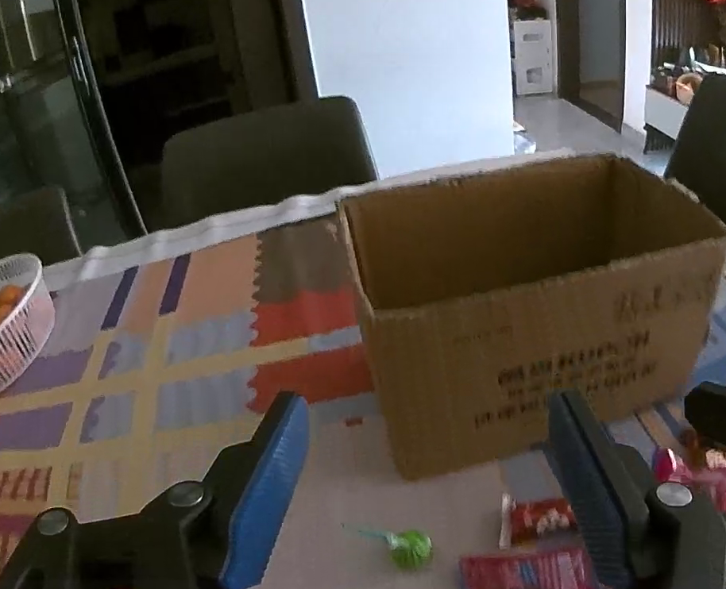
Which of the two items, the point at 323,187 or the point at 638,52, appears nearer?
the point at 323,187

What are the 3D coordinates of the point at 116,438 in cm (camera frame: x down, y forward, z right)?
(13.2, 39.7, -23.1)

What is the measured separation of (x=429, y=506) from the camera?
0.304m

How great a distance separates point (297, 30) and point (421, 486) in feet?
4.160

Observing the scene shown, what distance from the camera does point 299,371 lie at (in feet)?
1.415

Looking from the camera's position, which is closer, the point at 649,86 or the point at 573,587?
the point at 573,587

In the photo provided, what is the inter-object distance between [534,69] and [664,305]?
357.0 centimetres

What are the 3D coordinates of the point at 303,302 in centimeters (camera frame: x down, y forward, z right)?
(0.9, 51.1, -6.2)

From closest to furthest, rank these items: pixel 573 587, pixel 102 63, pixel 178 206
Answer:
1. pixel 573 587
2. pixel 178 206
3. pixel 102 63

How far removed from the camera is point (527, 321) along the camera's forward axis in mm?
242

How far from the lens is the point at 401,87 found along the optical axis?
53.22 inches

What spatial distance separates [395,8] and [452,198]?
1.126 metres

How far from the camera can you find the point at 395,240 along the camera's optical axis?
369 millimetres

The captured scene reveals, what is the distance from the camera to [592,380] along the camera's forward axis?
281 mm

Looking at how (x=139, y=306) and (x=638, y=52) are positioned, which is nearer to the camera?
(x=139, y=306)

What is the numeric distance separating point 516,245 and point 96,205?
1661mm

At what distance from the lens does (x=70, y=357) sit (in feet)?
1.659

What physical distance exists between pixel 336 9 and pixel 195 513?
54.83 inches

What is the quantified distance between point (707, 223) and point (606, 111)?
313.0 cm

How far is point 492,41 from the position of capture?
4.222 feet

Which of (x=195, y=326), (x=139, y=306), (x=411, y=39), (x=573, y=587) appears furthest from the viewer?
(x=411, y=39)

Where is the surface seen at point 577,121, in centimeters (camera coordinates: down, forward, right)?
(-113.0, 281.8, 137.3)

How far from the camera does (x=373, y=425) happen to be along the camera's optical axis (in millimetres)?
369
